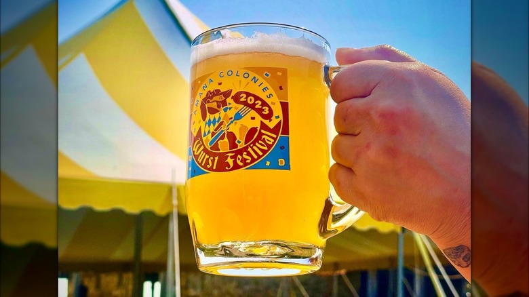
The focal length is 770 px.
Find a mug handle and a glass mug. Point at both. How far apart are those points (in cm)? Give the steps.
Mug handle: pixel (334, 204), depth ≈ 45.0 cm
Glass mug: pixel (260, 151), depth ≈ 42.3 cm
Offset in the image plane ≈ 5.3 cm
Depth offset = 45.0 − 42.3 = 2.7 cm
Distance = √(offset in the image plane² + depth offset²) = √(5.3² + 2.7²) = 5.9 cm
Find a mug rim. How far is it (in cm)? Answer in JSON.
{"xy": [260, 24], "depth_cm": 45.4}
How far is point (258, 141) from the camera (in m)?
0.42
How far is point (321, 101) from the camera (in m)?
0.46
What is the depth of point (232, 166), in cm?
42.4
